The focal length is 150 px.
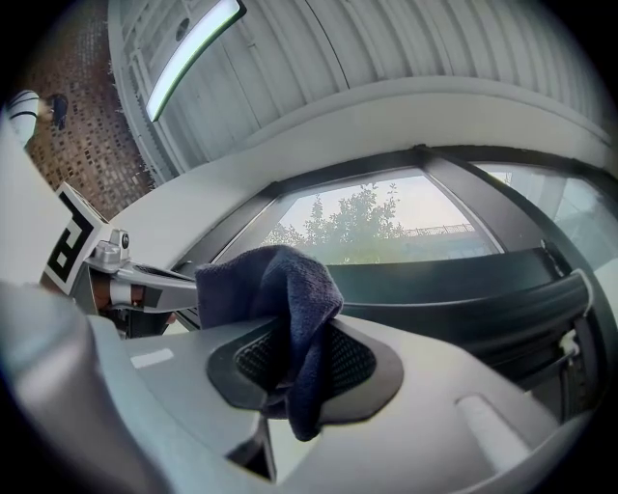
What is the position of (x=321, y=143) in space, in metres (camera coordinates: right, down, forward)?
(0.067, -0.574, 0.738)

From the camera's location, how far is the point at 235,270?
9.7 centimetres

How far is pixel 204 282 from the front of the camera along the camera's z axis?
9.3 cm

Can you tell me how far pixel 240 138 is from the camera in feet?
3.55

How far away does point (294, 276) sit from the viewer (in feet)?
0.31

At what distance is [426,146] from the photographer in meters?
0.55

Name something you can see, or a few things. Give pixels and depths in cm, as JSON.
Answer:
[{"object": "cloth", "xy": [280, 299], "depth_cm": 9.7}]

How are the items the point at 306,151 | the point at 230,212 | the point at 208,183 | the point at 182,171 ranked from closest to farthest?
the point at 208,183 < the point at 230,212 < the point at 306,151 < the point at 182,171

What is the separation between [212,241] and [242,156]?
0.57 m

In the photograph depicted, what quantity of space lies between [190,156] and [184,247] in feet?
4.93

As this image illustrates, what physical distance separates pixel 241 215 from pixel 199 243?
271mm

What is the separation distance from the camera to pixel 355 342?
6.4cm

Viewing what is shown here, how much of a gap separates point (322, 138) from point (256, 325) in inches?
35.96

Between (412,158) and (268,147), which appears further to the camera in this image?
(268,147)

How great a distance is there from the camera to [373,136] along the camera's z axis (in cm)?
63.4

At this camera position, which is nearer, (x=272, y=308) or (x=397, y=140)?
(x=272, y=308)

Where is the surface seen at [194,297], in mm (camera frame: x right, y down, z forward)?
(-127, 60, 132)

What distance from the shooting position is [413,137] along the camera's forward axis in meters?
0.56
